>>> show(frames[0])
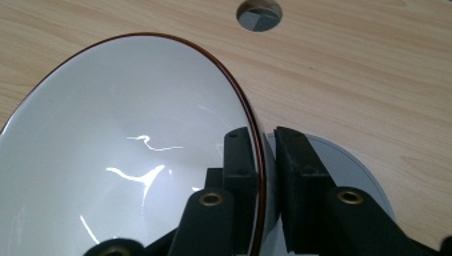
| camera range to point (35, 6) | 34.7 cm |
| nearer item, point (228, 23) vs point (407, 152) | point (407, 152) |
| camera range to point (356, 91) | 26.5 cm |
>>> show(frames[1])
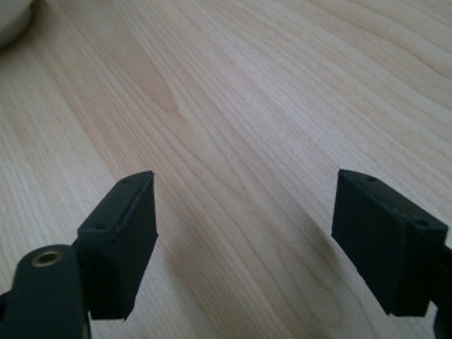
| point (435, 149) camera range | 12.7 cm |
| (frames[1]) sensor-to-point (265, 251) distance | 11.3 cm |
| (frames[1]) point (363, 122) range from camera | 13.4 cm |
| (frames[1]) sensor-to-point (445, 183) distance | 12.0 cm |
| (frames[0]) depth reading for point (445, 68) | 26.6 cm |
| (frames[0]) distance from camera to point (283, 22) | 30.5 cm |
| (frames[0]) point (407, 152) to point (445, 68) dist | 10.0 cm |
